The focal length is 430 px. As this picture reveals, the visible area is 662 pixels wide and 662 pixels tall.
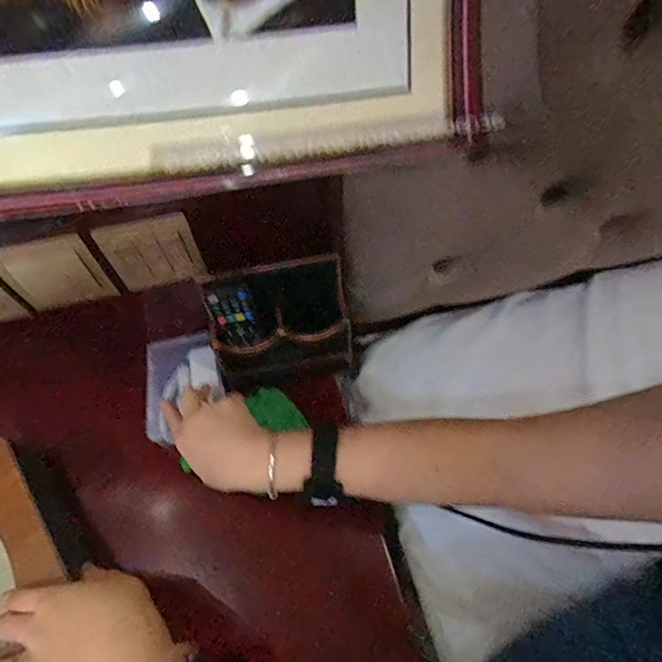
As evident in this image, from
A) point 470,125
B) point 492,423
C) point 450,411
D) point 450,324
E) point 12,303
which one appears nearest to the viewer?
point 470,125

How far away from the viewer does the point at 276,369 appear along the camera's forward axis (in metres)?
0.536

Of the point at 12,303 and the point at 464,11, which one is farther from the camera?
the point at 12,303

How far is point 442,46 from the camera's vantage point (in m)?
0.191

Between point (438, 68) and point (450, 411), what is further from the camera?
point (450, 411)

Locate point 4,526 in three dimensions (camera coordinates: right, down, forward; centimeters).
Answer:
(-32.0, 19.2, 42.4)

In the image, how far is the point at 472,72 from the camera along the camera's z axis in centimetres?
18.7

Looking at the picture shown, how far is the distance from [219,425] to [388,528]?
0.245m

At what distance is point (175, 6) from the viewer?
0.652 ft

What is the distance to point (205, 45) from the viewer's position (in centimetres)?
20.5

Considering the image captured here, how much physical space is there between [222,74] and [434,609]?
0.528 m

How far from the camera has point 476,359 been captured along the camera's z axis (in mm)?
610

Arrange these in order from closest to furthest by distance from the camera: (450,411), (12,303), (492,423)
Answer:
(492,423) → (12,303) → (450,411)

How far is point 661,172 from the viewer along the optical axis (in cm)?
49.9

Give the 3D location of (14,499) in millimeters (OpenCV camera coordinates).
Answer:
(-320, 171, 438)

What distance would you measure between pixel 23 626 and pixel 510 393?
559mm

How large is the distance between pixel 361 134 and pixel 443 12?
6.4 centimetres

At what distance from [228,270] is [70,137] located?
244 mm

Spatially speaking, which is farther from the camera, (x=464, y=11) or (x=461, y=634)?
(x=461, y=634)

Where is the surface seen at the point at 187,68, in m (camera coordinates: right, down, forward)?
(-0.070, -0.127, 0.209)

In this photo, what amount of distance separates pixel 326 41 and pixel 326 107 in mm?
30

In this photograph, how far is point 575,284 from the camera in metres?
0.673

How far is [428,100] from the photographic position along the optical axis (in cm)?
18.8
